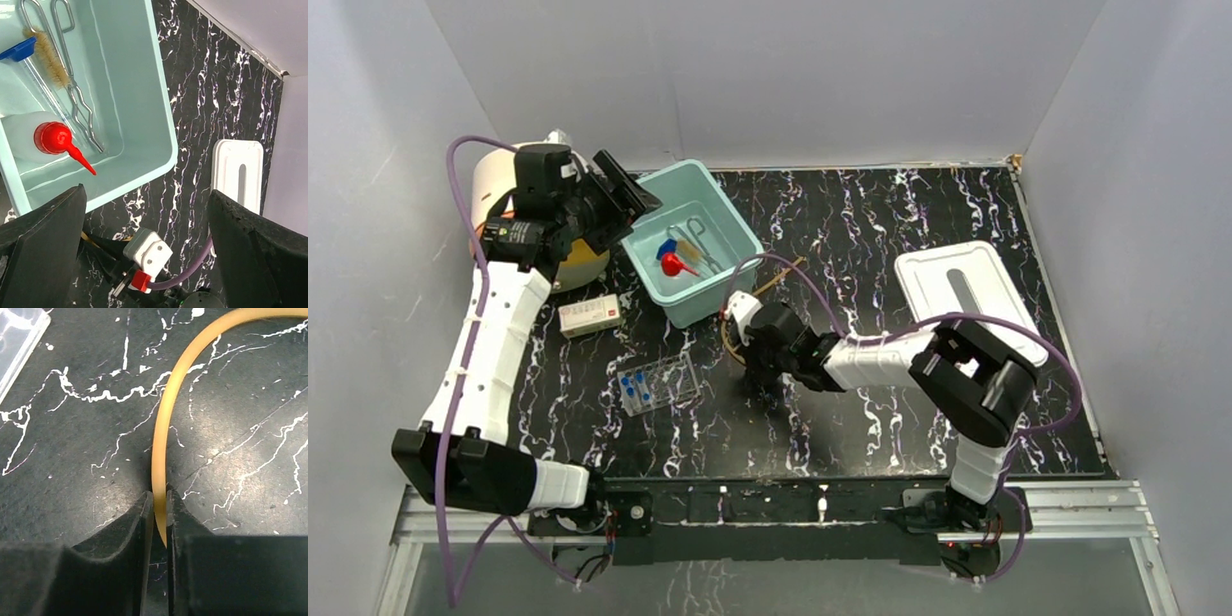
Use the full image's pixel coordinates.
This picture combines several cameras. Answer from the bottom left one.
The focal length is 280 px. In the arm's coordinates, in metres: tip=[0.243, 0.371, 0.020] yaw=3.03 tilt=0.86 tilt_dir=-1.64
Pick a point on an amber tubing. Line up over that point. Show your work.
Amber tubing: pixel (164, 417)
Going straight down, the gripper lands at: (159, 496)
Gap right in the picture ≈ 0.002 m
Gap up in the picture ≈ 0.044 m
Picture right, in the arm's axes = (cos(yaw), sin(yaw)) = (cos(3.03), sin(3.03)) = (-0.994, 0.111)
Picture up, in the arm's axes = (-sin(yaw), cos(yaw)) = (-0.111, -0.994)
Move = gap right · picture right + gap up · picture up = 0.002 · (-0.994, 0.111) + 0.044 · (-0.111, -0.994) = (-0.007, -0.044) m
Target = tip + move = (0.243, 0.371) + (-0.007, -0.044) = (0.236, 0.327) m
Length of the move = √((-0.007)² + (-0.044)²) = 0.045 m
Lined up before the move (within 0.02 m)? 0.045 ≥ 0.02, so no
